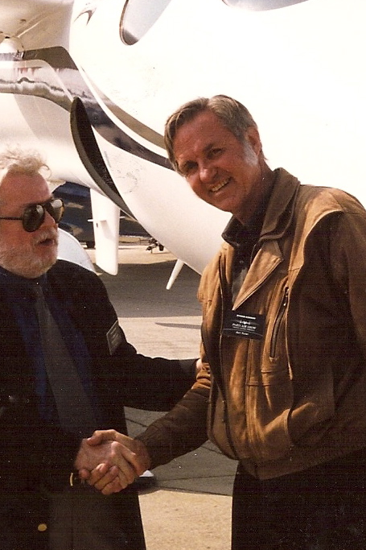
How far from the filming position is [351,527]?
2.17m

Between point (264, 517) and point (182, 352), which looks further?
point (182, 352)

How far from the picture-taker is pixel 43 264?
94.6 inches

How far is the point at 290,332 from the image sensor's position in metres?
2.12

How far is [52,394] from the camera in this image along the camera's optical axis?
7.62 feet

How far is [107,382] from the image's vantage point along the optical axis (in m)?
2.51

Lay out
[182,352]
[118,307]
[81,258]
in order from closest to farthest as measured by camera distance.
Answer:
[81,258], [182,352], [118,307]

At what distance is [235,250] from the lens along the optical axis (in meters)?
2.37

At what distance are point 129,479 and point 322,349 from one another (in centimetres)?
57

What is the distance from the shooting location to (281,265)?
216cm

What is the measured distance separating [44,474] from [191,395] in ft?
1.73

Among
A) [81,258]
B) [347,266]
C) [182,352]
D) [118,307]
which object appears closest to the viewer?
[347,266]

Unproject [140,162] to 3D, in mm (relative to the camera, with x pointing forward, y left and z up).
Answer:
(5011, 214, 566)

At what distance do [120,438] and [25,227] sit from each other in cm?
55

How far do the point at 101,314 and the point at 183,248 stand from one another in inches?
90.4

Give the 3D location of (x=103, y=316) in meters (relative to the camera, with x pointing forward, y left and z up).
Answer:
(2.54, 0.20, -0.11)

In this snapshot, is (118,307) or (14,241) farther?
(118,307)

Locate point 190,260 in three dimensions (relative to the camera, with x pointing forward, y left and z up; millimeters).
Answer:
(4843, -35, 70)

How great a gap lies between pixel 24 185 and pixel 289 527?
3.27 feet

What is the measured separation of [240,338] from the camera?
2220mm

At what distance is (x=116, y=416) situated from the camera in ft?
8.29

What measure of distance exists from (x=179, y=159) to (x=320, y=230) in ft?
1.34

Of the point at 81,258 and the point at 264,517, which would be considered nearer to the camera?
the point at 264,517
